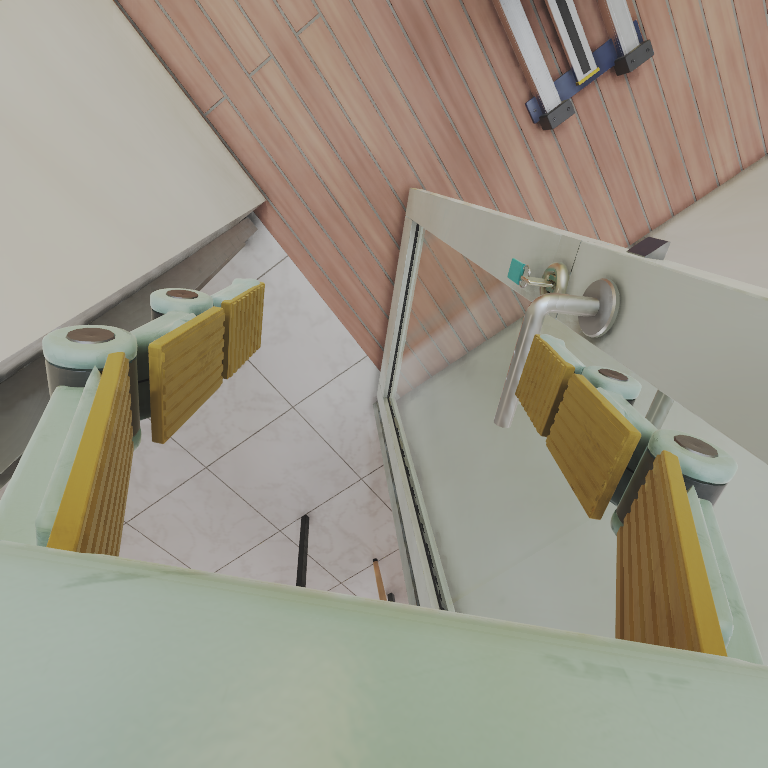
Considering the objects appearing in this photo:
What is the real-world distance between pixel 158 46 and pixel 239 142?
0.843 feet

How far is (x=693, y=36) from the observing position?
1.177m

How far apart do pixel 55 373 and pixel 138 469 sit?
1.689m

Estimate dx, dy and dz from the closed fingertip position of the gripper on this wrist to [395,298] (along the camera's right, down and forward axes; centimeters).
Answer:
(3.0, -24.1, 113.4)

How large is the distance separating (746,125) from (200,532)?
2.247m

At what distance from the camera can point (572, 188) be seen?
51.74 inches

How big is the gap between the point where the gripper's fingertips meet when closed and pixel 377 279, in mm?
1210

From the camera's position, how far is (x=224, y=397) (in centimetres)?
148.9

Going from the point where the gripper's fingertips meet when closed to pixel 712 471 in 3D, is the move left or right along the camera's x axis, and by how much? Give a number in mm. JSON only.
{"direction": "right", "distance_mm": 79}

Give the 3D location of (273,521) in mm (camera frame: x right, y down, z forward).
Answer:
(-433, 539, 1747)

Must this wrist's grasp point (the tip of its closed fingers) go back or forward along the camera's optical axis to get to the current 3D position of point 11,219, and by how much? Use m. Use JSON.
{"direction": "forward", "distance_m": 0.106}

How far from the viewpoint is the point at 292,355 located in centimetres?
145.0

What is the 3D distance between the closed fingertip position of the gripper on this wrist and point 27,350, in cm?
24.3

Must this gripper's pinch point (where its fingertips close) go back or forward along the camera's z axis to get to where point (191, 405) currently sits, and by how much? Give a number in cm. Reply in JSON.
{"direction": "back", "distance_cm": 5.1}

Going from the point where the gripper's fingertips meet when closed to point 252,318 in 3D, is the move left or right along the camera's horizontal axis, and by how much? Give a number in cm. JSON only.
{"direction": "left", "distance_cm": 6.2}

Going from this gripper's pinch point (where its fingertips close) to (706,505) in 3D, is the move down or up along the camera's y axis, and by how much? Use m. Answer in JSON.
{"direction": "down", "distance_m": 0.046}

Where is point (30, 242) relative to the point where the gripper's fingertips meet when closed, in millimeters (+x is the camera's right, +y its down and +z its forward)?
(-249, -83, 109)

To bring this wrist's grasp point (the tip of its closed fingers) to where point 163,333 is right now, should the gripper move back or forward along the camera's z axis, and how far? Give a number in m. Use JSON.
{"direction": "back", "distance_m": 0.064}

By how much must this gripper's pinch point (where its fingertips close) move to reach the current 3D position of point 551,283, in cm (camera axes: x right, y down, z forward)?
(15.6, -8.2, 22.9)

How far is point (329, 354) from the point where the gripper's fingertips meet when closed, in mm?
1279
